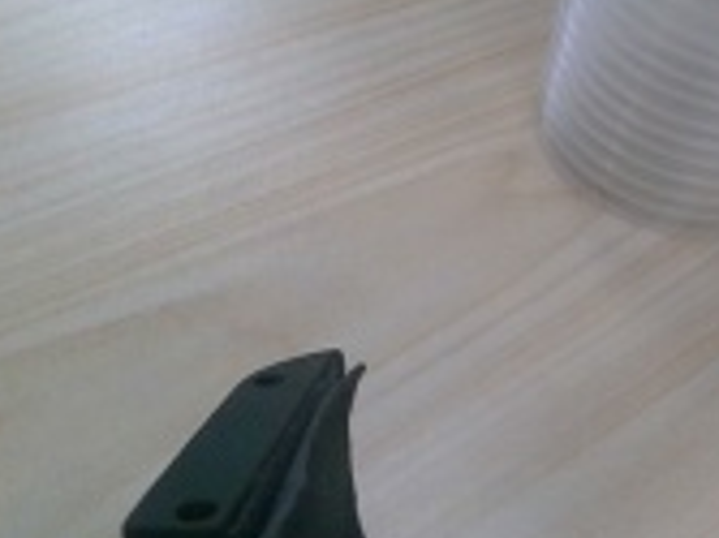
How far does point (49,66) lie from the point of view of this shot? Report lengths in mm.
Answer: 234 mm
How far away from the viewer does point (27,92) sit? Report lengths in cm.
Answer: 22.8 cm
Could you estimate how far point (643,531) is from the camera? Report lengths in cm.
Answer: 16.1 cm
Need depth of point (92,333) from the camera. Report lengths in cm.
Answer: 18.6 cm
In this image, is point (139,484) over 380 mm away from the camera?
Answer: no
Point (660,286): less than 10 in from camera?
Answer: yes
